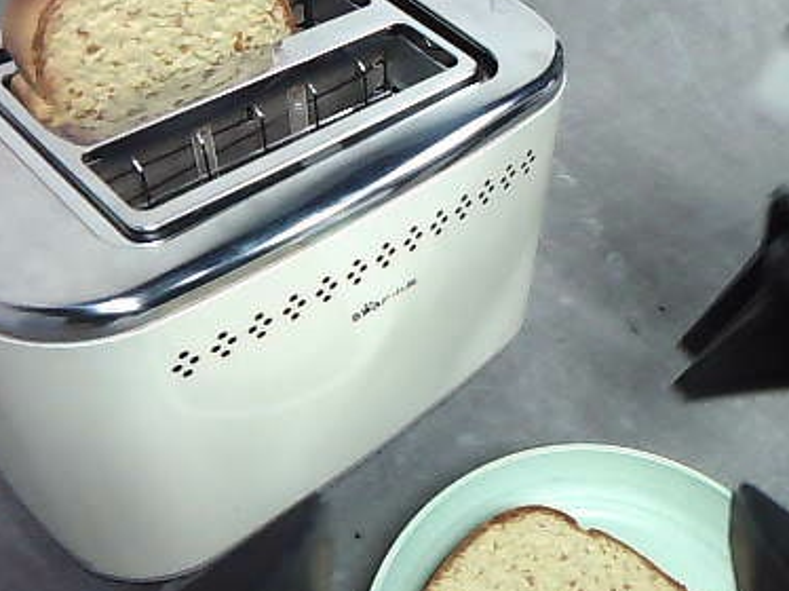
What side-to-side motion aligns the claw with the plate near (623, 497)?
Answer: Approximately 42 mm right.
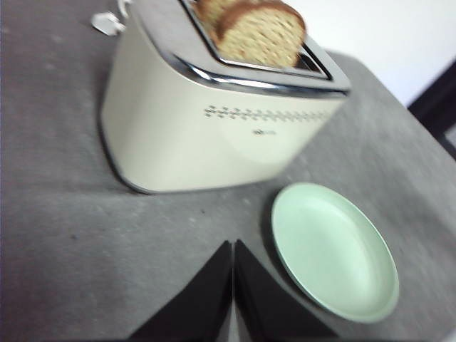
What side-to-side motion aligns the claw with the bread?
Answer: Approximately 22 mm right.
